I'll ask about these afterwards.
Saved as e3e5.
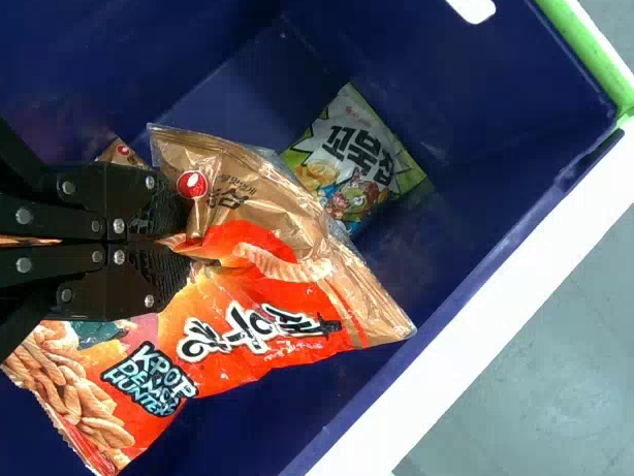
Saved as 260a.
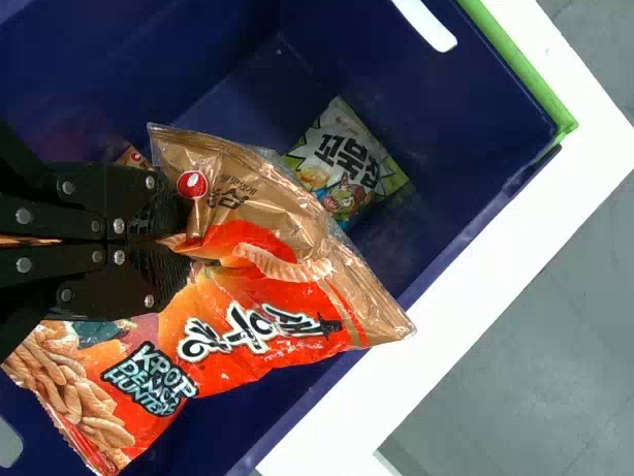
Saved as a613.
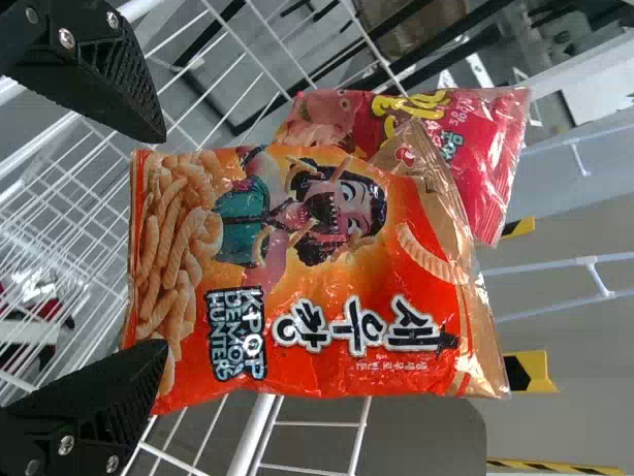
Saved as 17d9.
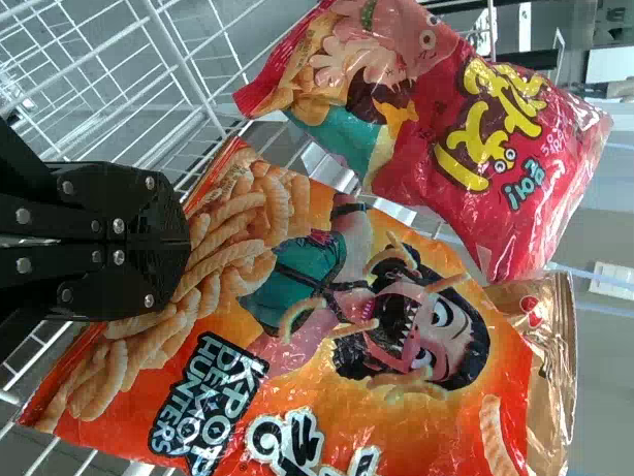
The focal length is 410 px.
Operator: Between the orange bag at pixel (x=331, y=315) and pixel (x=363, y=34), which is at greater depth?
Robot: Pixel (x=363, y=34).
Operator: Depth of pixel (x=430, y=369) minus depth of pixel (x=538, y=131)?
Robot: -6.2 centimeters.
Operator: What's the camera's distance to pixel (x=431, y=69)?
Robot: 23.4 centimeters.
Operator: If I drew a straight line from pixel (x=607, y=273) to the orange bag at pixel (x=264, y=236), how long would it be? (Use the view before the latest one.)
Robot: 144.8 centimeters.
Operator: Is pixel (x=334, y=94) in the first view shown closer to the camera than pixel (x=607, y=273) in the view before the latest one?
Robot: Yes.
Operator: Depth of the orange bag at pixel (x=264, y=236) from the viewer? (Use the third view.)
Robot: 23.0 centimeters.
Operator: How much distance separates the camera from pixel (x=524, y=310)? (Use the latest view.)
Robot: 17.5 centimeters.
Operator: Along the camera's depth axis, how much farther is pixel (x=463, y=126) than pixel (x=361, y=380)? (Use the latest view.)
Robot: 5.8 centimeters.
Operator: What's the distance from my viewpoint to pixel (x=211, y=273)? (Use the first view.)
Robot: 14.3 centimeters.
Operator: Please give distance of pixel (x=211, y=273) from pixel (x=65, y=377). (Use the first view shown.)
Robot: 5.4 centimeters.
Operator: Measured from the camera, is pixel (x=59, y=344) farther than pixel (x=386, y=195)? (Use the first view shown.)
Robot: No.
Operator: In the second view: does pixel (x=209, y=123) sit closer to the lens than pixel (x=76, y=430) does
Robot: No.
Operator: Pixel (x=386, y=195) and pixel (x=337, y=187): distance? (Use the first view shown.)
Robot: 3.7 centimeters.
